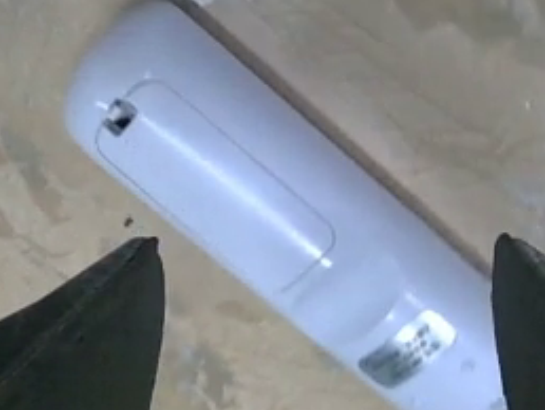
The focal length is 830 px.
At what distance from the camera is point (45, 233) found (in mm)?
252

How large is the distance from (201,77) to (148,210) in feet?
0.182

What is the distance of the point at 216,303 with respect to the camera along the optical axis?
0.248 metres

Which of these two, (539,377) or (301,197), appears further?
(301,197)

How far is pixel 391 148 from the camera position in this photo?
210 mm

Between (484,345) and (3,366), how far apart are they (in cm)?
14.6

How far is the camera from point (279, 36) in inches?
8.02

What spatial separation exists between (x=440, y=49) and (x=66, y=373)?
0.130 meters

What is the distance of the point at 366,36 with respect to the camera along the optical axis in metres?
0.198

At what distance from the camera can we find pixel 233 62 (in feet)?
0.659

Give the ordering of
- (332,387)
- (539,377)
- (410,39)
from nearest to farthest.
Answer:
(539,377)
(410,39)
(332,387)

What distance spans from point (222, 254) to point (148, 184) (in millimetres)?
26

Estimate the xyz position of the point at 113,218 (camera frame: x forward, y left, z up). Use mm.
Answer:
(243, 45, -4)

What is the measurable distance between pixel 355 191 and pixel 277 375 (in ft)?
0.257

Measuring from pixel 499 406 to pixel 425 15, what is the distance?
0.103m

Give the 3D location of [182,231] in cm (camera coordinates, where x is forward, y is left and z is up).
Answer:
(21.6, 2.3, -0.7)

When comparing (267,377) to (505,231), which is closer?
(505,231)

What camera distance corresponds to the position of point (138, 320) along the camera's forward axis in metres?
0.130

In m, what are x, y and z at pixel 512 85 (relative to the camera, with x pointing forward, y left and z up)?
(0.194, -0.057, 0.029)

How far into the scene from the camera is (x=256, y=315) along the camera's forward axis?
0.809ft

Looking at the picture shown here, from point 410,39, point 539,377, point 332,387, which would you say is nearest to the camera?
point 539,377

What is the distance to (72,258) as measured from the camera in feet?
0.832
